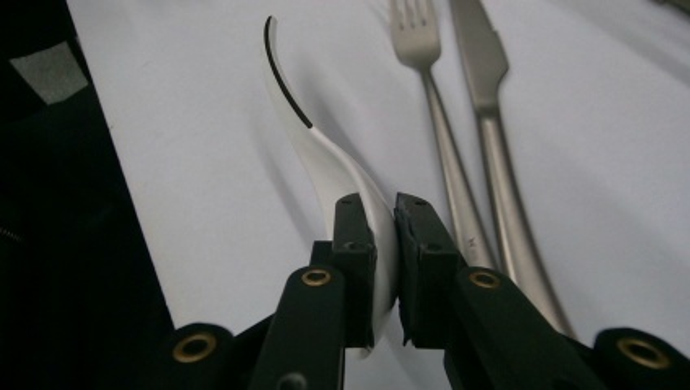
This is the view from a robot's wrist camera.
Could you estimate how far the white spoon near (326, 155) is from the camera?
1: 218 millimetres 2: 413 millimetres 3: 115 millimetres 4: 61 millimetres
3
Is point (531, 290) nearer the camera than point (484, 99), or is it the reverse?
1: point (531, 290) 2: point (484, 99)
1
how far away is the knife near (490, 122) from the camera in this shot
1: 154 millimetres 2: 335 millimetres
1
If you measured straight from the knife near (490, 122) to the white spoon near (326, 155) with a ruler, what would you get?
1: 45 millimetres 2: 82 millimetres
2
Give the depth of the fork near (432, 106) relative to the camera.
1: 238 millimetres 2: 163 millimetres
2
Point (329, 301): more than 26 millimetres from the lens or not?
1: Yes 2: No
1
